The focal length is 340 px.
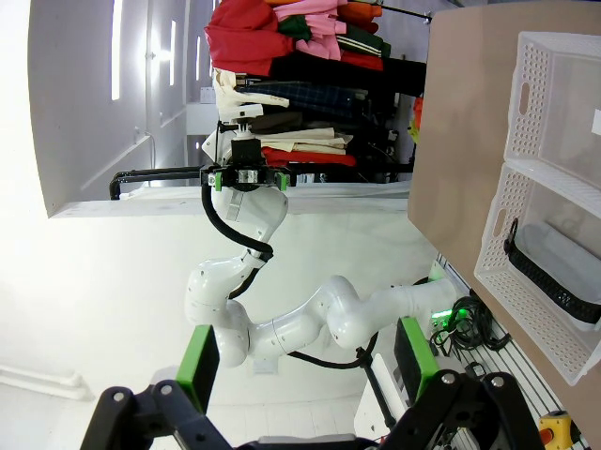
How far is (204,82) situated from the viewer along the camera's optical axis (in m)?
5.927

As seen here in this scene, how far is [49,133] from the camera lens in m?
1.640

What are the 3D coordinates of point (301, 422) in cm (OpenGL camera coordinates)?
(-0.8, -164.7, -261.7)

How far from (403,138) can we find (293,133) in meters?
1.328

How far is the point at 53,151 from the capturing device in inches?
67.83

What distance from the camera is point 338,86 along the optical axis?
171.3 cm

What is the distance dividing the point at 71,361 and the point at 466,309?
282.9cm

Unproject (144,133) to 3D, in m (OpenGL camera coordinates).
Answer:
(-1.907, 1.171, -3.689)

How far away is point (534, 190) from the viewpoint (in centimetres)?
48.0

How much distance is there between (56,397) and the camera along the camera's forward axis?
90.54 inches

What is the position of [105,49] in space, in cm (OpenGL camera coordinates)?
(-169.7, 156.6, -229.3)

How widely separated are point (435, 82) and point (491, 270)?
0.492 m

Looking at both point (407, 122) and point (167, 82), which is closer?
point (407, 122)

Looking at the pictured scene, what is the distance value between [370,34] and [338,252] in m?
1.253

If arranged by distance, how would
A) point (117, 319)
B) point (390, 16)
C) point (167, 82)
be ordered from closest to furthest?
point (117, 319) < point (390, 16) < point (167, 82)

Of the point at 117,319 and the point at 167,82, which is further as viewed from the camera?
the point at 167,82

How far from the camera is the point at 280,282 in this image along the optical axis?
80.80 inches

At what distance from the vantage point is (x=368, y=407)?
133.1 centimetres

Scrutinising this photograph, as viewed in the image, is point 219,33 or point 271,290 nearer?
point 219,33

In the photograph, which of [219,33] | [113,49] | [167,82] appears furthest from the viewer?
[167,82]

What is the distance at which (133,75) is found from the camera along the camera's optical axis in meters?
3.103

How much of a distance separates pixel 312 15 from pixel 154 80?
10.766ft

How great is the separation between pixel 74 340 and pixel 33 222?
0.989 m
